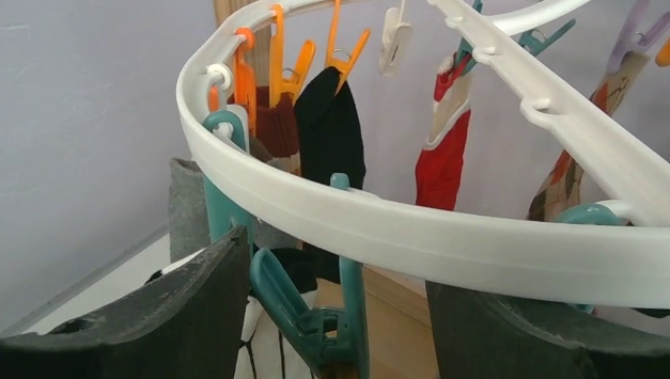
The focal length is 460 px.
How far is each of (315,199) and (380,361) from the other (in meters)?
0.487

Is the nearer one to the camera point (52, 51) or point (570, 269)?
point (570, 269)

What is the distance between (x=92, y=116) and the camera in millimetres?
617

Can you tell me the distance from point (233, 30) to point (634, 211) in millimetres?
189

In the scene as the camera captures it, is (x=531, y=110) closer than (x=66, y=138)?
Yes

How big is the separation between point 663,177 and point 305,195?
0.278 ft

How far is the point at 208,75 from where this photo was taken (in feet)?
0.592

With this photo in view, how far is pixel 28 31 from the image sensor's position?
1.690 ft

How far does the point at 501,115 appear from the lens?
0.603m

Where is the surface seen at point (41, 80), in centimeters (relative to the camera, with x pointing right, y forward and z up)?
(-34.9, 54.7, 13.0)

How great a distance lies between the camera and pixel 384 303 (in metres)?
0.618

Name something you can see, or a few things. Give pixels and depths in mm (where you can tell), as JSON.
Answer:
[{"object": "red sock", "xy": [447, 155]}, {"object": "teal clip", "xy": [308, 327], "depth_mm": 154}, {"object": "black sock", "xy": [329, 135]}, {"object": "hanger", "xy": [442, 240]}]

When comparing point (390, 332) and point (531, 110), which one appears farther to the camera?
point (390, 332)

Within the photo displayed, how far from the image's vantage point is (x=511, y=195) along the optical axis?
2.114ft

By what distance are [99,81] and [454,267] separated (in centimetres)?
62.9

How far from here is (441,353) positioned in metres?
0.122

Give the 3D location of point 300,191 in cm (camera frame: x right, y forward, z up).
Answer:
(-0.9, 11.7, -0.1)

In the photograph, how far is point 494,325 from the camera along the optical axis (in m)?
0.082
